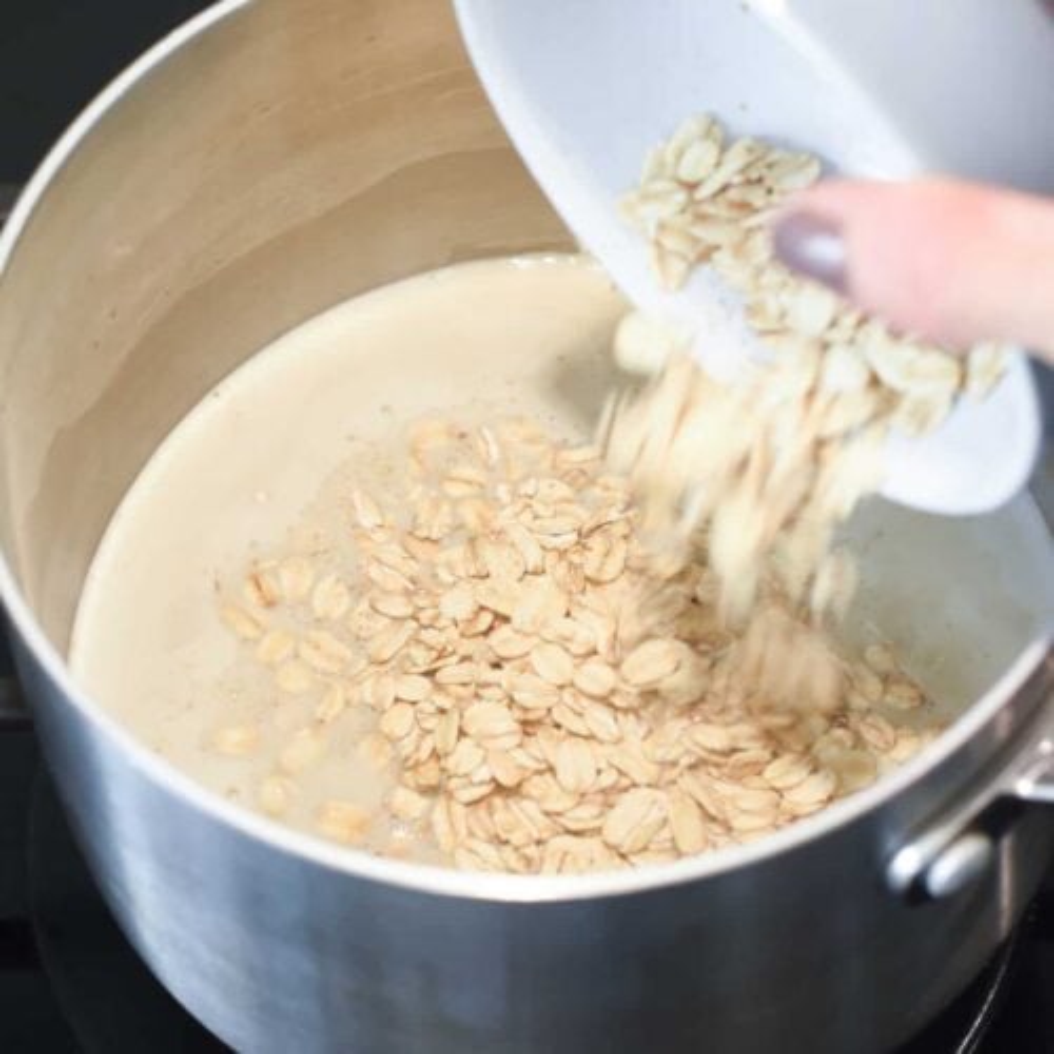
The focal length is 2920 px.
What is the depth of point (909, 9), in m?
0.354
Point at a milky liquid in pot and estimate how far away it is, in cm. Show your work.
Pixel: (306, 485)
Opposite edges: (112, 713), (534, 258)
Apparent size = sqrt((534 - 112)^2 + (713 - 258)^2) = 621 px
Real size ≈ 9.7 cm
Distance = focal length * real size / apparent size = 2920 * 9.7 / 621 = 45.6 cm
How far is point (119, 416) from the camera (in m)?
0.446
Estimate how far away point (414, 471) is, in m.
0.451
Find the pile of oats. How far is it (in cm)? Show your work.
Pixel: (549, 673)
Opposite edges: (226, 603), (909, 755)
Apparent size = sqrt((909 - 226)^2 + (755 - 603)^2) = 700 px
Real size ≈ 10.0 cm
Distance = focal length * real size / apparent size = 2920 * 10.0 / 700 = 41.7 cm
